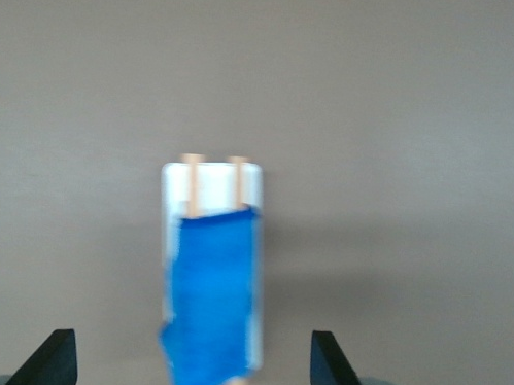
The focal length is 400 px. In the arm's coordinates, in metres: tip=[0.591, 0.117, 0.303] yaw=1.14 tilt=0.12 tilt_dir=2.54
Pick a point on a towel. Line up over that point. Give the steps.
Towel: at (212, 298)
Spot straight below the gripper: (202, 284)
Offset right in the image ≈ 0.008 m
Offset up in the image ≈ -0.012 m
Image right, in the arm's axes = (cos(yaw), sin(yaw)) = (cos(1.14), sin(1.14)) = (0.418, 0.909)
Image up, in the arm's axes = (-sin(yaw), cos(yaw)) = (-0.909, 0.418)
Move = offset right × image right + offset up × image up = 0.008 × (0.418, 0.909) + (-0.012) × (-0.909, 0.418) = (0.014, 0.002) m
Target = tip + move = (0.591, 0.117) + (0.014, 0.002) = (0.605, 0.119) m
Distance to move = √(0.014² + 0.002²) = 0.014 m
Lined up to begin with (within 0.02 m)? 0.014 < 0.02, so yes
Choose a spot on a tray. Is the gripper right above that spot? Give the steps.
Tray: at (210, 175)
Spot straight below the gripper: (202, 284)
Offset right in the image ≈ 0.008 m
Offset up in the image ≈ 0.100 m
Image right, in the arm's axes = (cos(yaw), sin(yaw)) = (cos(1.14), sin(1.14)) = (0.418, 0.909)
Image up, in the arm's axes = (-sin(yaw), cos(yaw)) = (-0.909, 0.418)
Move = offset right × image right + offset up × image up = 0.008 × (0.418, 0.909) + 0.100 × (-0.909, 0.418) = (-0.088, 0.049) m
Target = tip + move = (0.591, 0.117) + (-0.088, 0.049) = (0.503, 0.166) m
Distance to move = √((-0.088)² + 0.049²) = 0.101 m
Lined up (within 0.02 m)? 0.101 ≥ 0.02, so no
